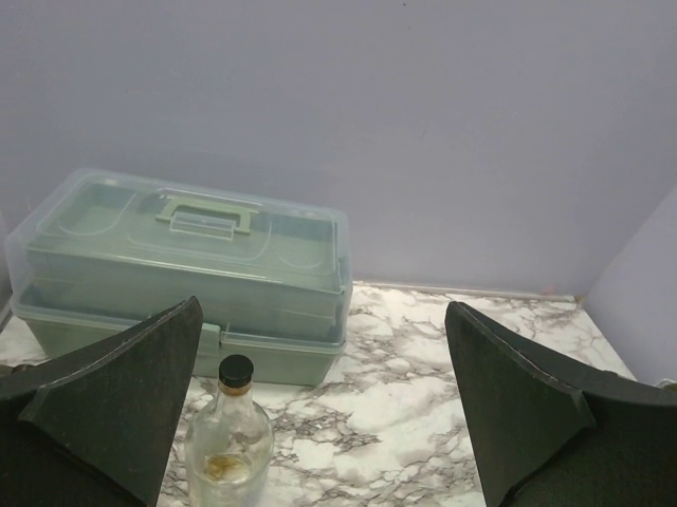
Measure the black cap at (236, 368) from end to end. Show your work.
Physical span ≈ 2.7 cm
Opposite edges: (236, 355), (236, 388)
Apparent span = 388 - 355 = 33 px
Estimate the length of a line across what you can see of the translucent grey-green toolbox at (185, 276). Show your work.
Physical span ≈ 40.0 cm
Opposite edges: (8, 255), (349, 296)
Apparent span = √((349 - 8)² + (296 - 255)²) = 343 px
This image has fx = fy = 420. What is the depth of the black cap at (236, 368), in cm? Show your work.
Distance = focal length × physical span / apparent span = 420 × 2.7 / 33 = 34.4 cm
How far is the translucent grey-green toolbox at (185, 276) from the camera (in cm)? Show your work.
Distance = focal length × physical span / apparent span = 420 × 40.0 / 343 = 49.0 cm
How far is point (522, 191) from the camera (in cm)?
77.6
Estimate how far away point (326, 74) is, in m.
0.599
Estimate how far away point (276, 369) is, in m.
0.596
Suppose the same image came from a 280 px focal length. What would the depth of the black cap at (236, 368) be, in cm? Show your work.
Distance = focal length × physical span / apparent span = 280 × 2.7 / 33 = 22.9 cm
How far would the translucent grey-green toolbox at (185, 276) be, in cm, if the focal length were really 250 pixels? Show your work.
Distance = focal length × physical span / apparent span = 250 × 40.0 / 343 = 29.2 cm
